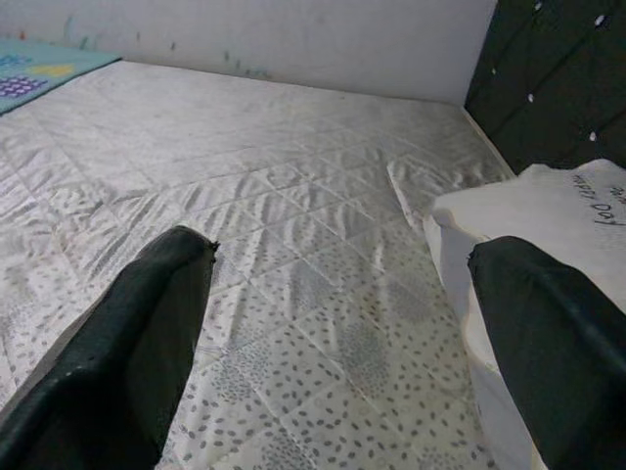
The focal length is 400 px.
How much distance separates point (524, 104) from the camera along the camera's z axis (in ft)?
3.075

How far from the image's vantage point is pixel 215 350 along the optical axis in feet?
1.524

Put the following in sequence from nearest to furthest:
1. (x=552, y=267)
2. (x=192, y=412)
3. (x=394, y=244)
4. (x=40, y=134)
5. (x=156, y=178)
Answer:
1. (x=552, y=267)
2. (x=192, y=412)
3. (x=394, y=244)
4. (x=156, y=178)
5. (x=40, y=134)

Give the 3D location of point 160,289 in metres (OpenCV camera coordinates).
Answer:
(-0.026, 0.010, 0.070)

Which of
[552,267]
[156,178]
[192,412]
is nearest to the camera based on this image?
[552,267]

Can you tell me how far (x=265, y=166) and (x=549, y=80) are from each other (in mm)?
630

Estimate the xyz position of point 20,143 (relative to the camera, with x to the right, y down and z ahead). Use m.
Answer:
(-0.589, -0.178, 0.807)

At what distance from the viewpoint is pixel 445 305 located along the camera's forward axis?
0.578m

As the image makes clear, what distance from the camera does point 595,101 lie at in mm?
709

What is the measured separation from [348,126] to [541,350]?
104.1 cm

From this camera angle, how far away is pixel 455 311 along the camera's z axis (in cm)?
54.5

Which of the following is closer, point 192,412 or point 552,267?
point 552,267

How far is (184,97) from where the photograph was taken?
43.70 inches

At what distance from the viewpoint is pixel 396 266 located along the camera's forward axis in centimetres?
63.1

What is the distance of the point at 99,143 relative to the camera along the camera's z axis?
841mm

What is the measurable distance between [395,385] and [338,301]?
137 mm

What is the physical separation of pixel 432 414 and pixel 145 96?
40.98 inches

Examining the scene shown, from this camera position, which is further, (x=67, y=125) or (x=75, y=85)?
(x=75, y=85)

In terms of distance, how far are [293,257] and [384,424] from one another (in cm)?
27.6

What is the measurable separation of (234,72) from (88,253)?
3.116ft

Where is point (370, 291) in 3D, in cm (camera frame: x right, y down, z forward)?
(8.3, 8.6, 57.8)

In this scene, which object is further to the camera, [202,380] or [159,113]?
[159,113]

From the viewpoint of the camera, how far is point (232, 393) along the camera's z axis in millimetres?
424
